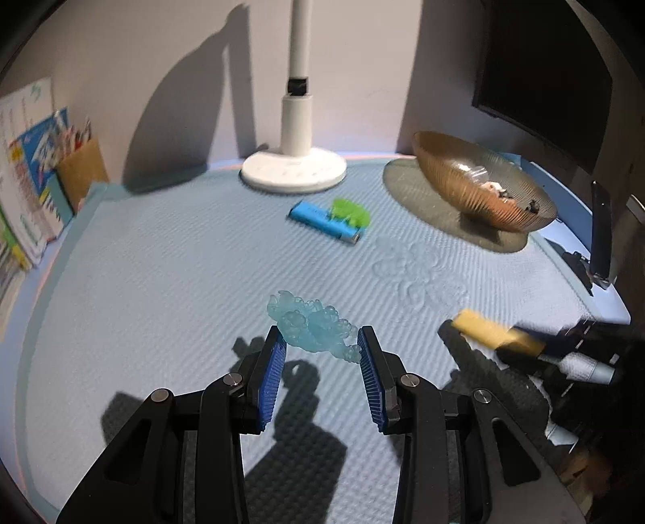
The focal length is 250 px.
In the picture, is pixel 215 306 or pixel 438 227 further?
pixel 438 227

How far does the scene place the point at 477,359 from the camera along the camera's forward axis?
164 mm

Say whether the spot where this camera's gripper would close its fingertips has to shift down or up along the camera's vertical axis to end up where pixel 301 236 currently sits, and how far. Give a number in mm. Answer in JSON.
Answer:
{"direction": "up", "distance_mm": 68}

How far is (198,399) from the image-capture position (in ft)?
0.229

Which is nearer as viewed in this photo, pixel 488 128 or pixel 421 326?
pixel 421 326

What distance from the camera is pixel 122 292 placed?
183 millimetres

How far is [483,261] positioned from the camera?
0.803ft

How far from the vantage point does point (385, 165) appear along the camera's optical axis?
386mm

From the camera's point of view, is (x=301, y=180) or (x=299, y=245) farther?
(x=301, y=180)

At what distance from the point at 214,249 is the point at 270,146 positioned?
27.6 cm

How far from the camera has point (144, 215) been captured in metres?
0.264

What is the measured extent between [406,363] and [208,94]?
45.9cm

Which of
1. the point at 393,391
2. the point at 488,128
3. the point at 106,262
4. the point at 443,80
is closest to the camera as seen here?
the point at 393,391

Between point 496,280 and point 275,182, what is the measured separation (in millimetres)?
290

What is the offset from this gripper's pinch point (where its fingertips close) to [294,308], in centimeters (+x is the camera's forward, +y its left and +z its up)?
(-1.3, 1.2, 1.6)

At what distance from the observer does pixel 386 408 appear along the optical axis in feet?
0.219

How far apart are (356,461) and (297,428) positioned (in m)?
0.042

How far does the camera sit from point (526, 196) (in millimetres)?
326

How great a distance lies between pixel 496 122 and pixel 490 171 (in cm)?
23.5

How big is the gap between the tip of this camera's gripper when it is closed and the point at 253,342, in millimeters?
64

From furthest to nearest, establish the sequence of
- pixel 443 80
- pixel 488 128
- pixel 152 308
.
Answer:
pixel 488 128
pixel 443 80
pixel 152 308

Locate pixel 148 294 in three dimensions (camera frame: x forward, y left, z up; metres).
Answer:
(0.186, 0.156, -0.023)

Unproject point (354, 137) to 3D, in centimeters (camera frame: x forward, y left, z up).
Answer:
(43.2, -6.8, 25.7)

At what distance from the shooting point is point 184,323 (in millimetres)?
173

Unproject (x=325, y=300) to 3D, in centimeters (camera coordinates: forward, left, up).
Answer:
(19.8, -0.4, -2.6)

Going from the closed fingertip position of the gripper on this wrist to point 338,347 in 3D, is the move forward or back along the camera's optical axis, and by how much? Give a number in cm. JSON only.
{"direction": "back", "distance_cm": 2.1}

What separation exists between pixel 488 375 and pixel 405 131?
476 millimetres
